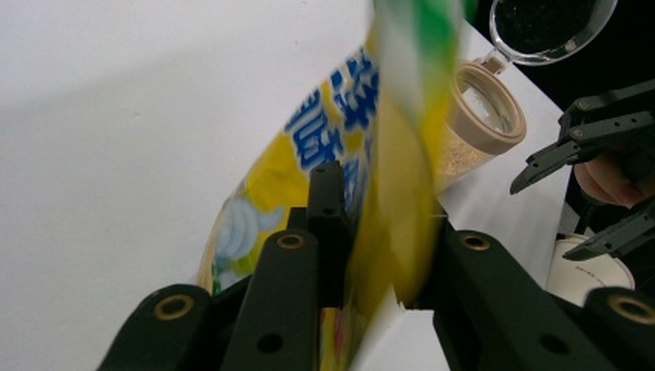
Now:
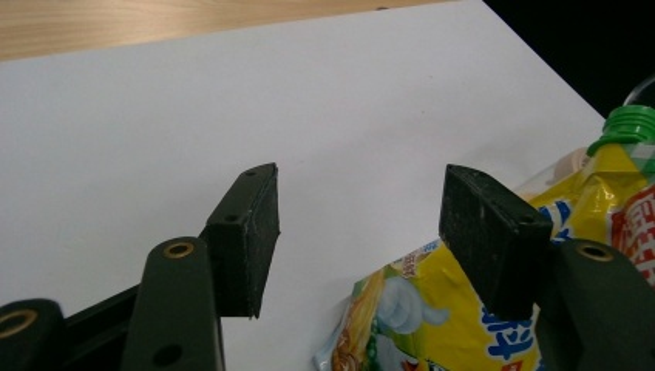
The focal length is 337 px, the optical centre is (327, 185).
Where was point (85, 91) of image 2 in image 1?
out of view
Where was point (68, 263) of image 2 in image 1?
out of view
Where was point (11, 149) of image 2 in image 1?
out of view
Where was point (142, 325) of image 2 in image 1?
on the gripper
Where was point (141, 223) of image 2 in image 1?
out of view
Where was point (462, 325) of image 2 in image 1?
hidden
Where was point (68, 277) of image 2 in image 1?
out of view
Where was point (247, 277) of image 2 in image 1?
on the gripper
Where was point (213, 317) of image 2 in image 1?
on the gripper
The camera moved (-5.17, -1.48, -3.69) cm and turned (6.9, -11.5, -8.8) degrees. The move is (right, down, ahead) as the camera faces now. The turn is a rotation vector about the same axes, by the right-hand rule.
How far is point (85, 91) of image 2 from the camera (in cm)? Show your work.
Match in image 1: out of view, so can't triangulate
Depth by eye ≈ 24.9 cm
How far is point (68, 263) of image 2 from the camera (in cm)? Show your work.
Match in image 1: out of view, so can't triangulate
Depth by eye ≈ 19.2 cm
